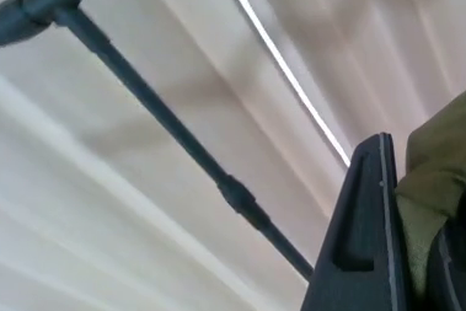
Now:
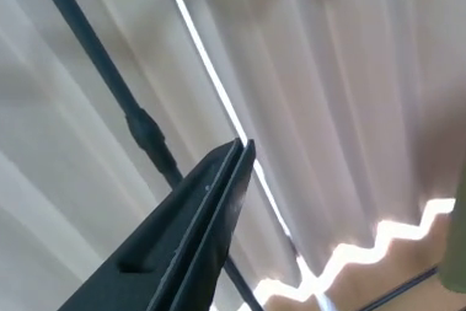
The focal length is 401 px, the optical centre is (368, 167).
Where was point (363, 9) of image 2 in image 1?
[462, 9]
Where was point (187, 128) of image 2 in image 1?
[291, 153]
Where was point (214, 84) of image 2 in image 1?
[310, 111]
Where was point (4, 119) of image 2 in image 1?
[145, 162]
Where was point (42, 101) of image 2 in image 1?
[169, 145]
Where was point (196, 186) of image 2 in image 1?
on the gripper
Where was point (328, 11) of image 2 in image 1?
[422, 19]
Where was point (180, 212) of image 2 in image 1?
on the gripper
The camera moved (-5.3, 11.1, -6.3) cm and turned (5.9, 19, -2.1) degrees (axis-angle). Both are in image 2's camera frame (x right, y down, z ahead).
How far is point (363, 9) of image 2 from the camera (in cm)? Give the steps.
In image 1: (462, 9)
Lens distortion: small
Without the rotation = (462, 9) rotated by (-5.9, -19, 2.1) degrees = (331, 59)
Disparity in y = 59 − 9 = 50 px
Pixels from centre = 59 − 167 = -108 px
Depth = (focal length × move down − pixels from centre × move ahead) ÷ disparity = (401 × 11.1 − (-108) × (-6.3)) ÷ 50 = (4451.1 − 680.4) ÷ 50 = 3770.7 ÷ 50 = 75.4 cm
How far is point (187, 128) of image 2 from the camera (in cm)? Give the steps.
In image 1: (291, 153)
Lens distortion: small
Without the rotation = (291, 153) rotated by (-5.9, -19, 2.1) degrees = (137, 190)
Disparity in y = 190 − 128 = 62 px
Pixels from centre = 190 − 167 = 23 px
Depth = (focal length × move down − pixels from centre × move ahead) ÷ disparity = (401 × 11.1 − 23 × (-6.3)) ÷ 62 = (4451.1 − (-144.9)) ÷ 62 = 4596 ÷ 62 = 74.1 cm
